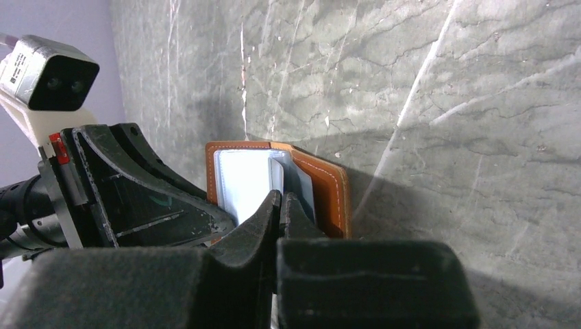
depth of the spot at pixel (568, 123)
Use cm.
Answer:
7.8 cm
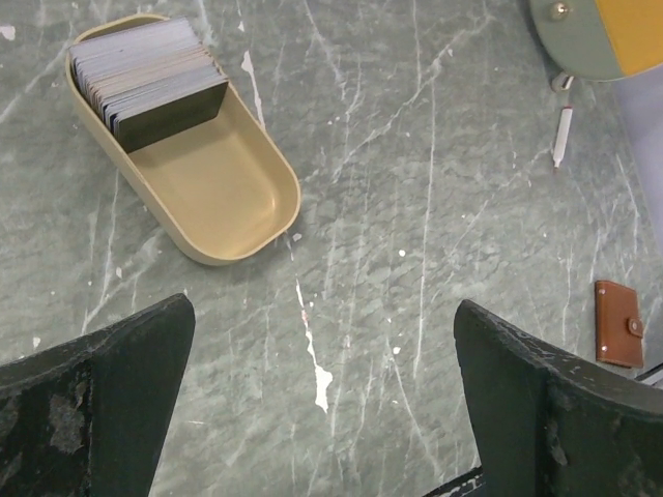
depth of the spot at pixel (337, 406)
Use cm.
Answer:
38.3 cm
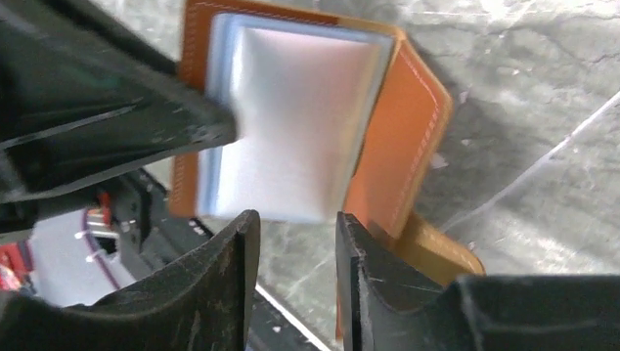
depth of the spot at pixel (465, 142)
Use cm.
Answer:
16.7 cm
